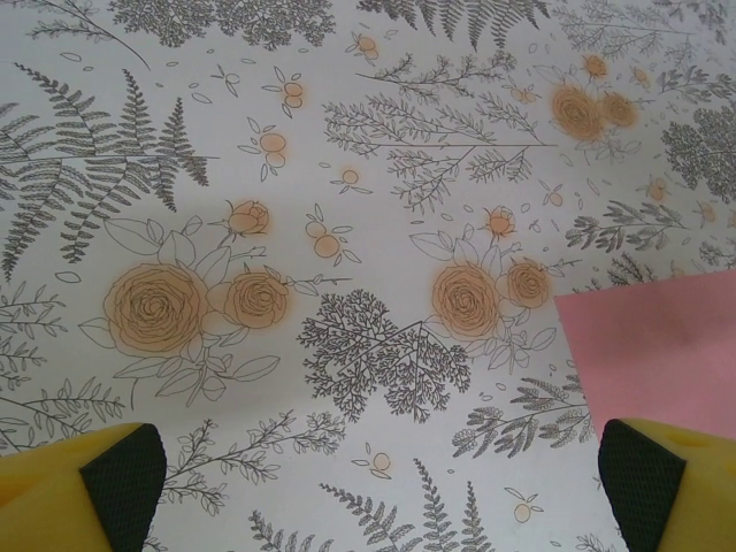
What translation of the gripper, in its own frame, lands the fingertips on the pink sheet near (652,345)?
16.6 centimetres to the right; 8.1 centimetres down; 15.2 centimetres forward
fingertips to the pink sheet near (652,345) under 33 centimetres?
yes
